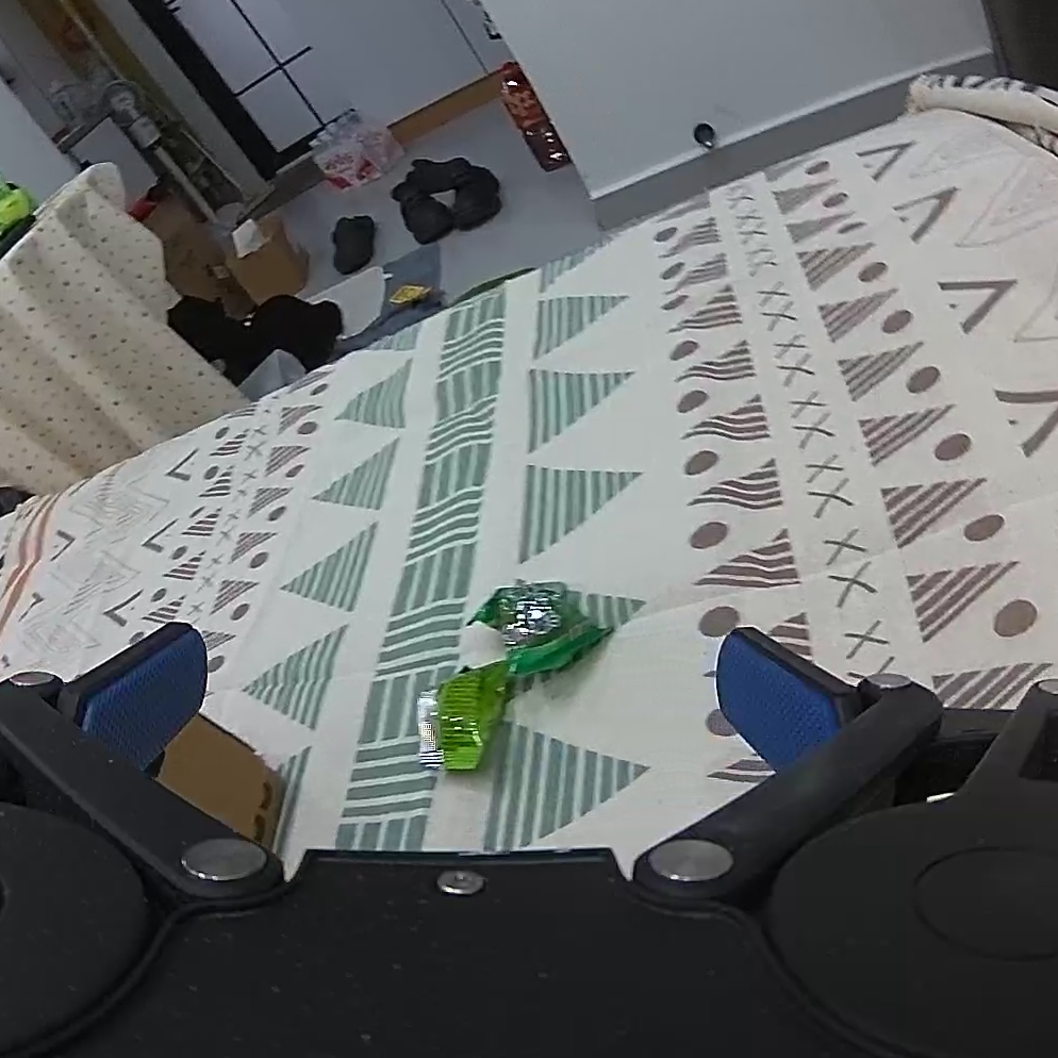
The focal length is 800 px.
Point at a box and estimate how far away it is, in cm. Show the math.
Location: (275, 268)
Opposite edges: (240, 284), (293, 245)
Apparent size = √((293 - 240)² + (284 - 245)²) = 66 px
True size ≈ 18.1 cm
Distance from the camera = focal length · true size / apparent size = 800 · 18.1 / 66 = 219.4 cm
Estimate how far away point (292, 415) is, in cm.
66.0
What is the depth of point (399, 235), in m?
2.035
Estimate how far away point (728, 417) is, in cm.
38.8
